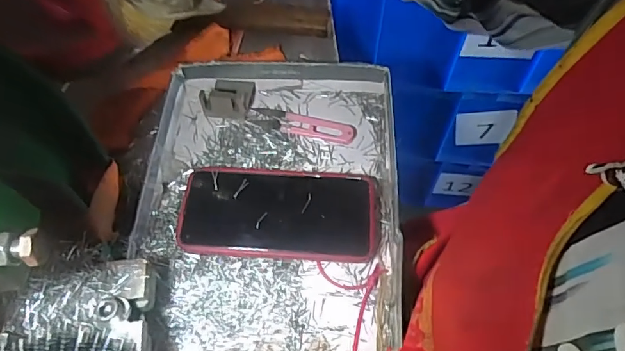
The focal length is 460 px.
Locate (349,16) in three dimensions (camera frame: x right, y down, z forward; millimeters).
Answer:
(47, -201, 579)

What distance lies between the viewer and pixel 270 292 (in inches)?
14.30

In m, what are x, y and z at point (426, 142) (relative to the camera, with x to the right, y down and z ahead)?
(0.219, -0.063, 0.876)

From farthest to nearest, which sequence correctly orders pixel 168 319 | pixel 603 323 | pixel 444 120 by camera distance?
pixel 444 120 → pixel 168 319 → pixel 603 323

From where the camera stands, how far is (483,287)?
0.241m

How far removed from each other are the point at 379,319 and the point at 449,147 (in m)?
0.600

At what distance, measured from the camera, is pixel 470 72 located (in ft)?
2.175

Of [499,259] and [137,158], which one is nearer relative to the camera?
[499,259]

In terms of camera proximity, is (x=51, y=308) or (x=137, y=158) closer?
(x=51, y=308)

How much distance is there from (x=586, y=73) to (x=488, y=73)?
0.478 metres

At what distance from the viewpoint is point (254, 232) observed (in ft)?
1.223

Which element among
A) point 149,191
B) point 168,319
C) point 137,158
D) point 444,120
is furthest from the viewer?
point 444,120

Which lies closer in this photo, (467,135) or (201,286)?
(201,286)

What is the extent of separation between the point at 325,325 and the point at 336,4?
38.8cm

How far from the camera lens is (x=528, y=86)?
678mm

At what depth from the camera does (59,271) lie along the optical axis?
0.303 metres

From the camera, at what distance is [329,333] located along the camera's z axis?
1.151 feet

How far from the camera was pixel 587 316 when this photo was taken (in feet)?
0.609

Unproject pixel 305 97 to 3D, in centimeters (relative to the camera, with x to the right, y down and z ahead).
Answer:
(-0.7, -7.9, 46.2)

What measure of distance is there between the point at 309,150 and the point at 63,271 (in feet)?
0.734

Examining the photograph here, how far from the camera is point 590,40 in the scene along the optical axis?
203 millimetres

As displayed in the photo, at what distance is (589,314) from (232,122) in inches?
13.40

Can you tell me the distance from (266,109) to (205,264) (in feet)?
0.545
